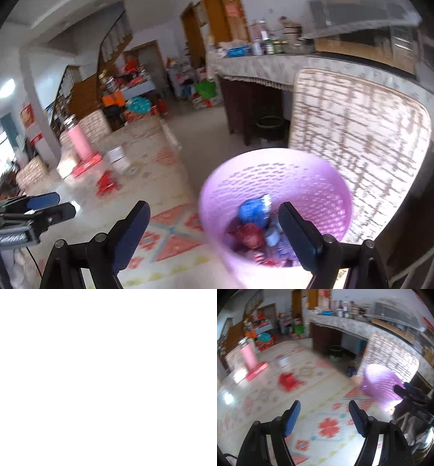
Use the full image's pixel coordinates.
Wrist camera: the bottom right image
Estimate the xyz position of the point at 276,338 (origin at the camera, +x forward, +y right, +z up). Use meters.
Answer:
(2.576, -1.895, 1.628)

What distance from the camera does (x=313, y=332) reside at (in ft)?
4.90

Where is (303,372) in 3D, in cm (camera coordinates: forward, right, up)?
(32.0, -8.6, 2.9)

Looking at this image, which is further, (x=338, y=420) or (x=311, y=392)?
(x=311, y=392)

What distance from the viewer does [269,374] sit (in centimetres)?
31.0

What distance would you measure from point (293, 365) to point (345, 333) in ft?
5.32

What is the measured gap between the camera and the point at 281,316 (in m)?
2.52

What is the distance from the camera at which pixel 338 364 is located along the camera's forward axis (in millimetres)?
1557

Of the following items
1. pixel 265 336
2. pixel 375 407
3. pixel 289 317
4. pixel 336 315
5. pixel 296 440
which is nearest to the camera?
pixel 296 440

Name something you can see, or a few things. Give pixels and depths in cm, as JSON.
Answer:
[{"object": "red wrapper", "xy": [288, 381], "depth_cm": 26.7}]

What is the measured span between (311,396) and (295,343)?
445mm

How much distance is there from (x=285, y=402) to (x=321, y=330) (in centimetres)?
143.2

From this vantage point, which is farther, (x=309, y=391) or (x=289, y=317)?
(x=289, y=317)

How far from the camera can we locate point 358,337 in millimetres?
836

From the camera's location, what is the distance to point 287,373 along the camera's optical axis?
314 mm

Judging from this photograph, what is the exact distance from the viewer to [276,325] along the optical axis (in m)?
3.28

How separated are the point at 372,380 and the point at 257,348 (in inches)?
107.83

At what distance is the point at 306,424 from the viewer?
0.19 meters
